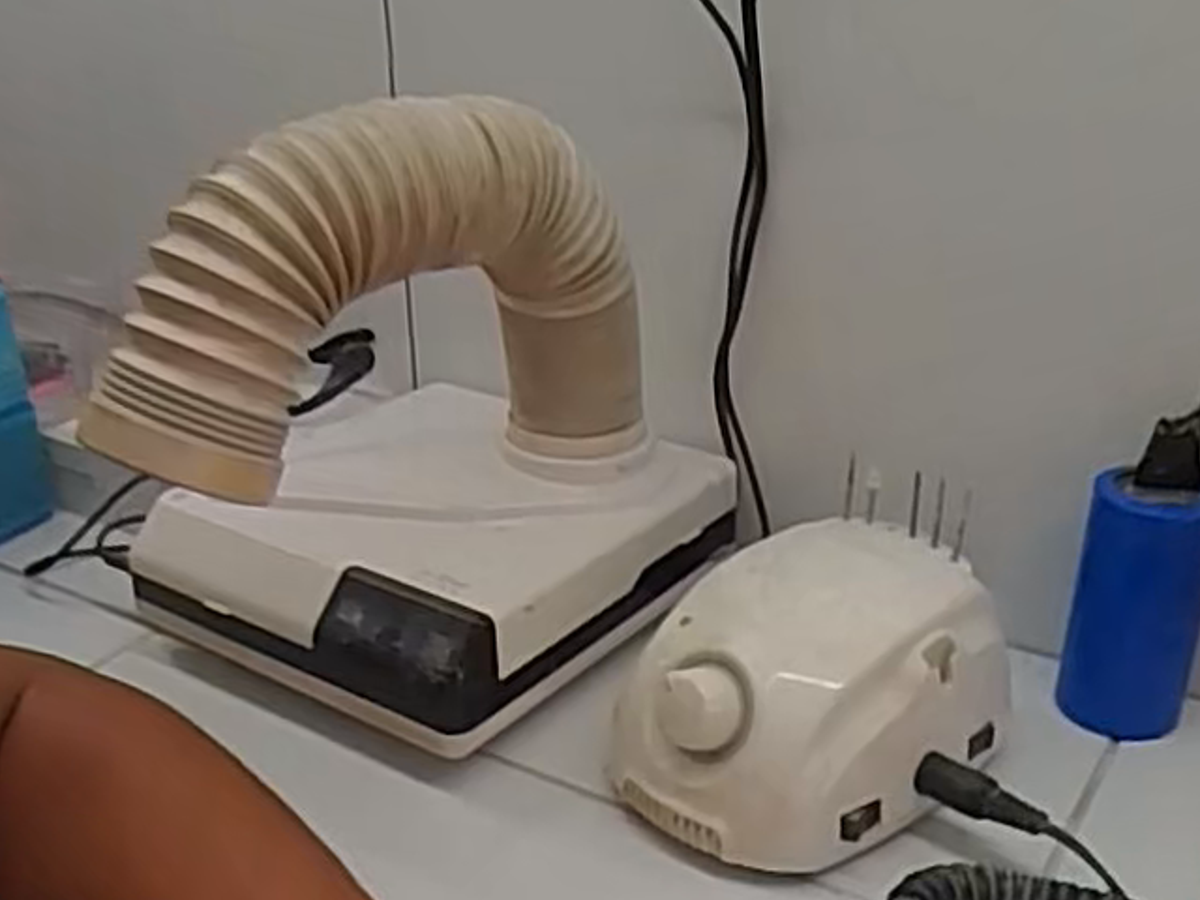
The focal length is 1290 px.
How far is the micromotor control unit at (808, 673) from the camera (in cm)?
48.7
